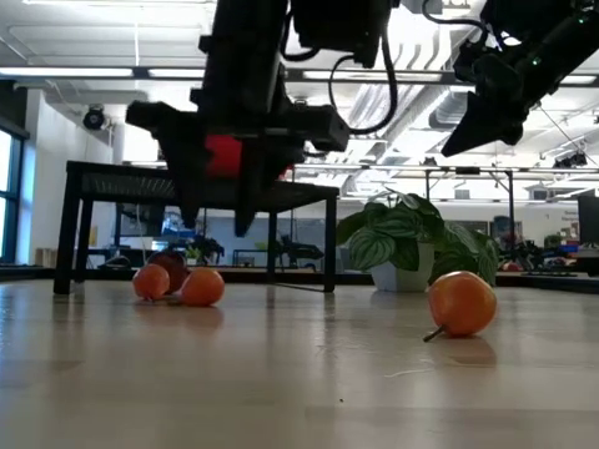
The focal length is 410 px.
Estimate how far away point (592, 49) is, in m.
0.46
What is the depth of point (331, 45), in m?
0.32
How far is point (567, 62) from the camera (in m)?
0.46
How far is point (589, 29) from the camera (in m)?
0.45
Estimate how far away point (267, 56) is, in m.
0.31
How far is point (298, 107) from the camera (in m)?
0.27
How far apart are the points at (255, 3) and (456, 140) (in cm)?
32.8
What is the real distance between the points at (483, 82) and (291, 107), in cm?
38.1
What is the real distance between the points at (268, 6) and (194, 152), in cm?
12.4
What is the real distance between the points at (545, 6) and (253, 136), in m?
0.43
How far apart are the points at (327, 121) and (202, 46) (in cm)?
12.5
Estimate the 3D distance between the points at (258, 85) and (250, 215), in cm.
9.7
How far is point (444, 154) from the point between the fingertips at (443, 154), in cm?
0.5
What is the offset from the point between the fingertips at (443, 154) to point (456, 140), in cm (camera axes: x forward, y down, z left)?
-1.5, -1.5, -1.0
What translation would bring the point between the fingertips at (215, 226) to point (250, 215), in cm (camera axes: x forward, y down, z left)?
-1.4, -0.9, -2.9
